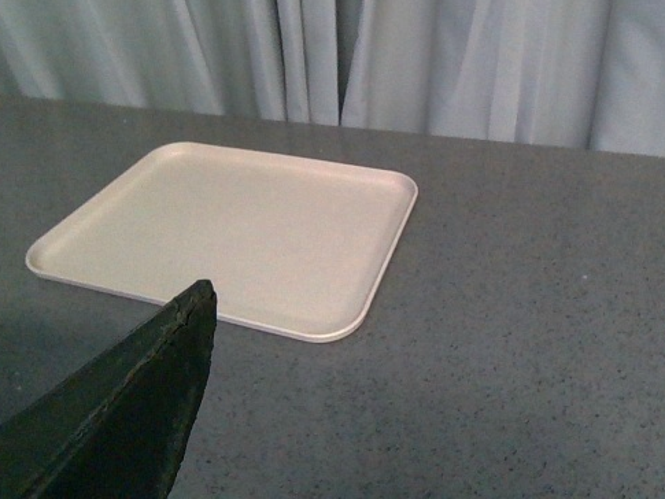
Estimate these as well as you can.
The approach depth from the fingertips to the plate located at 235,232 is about 33.5 centimeters.
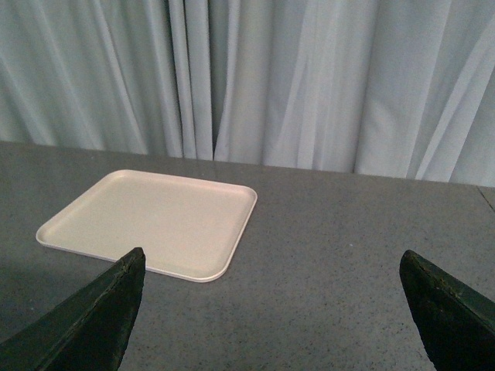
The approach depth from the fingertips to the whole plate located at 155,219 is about 33.8 centimeters.
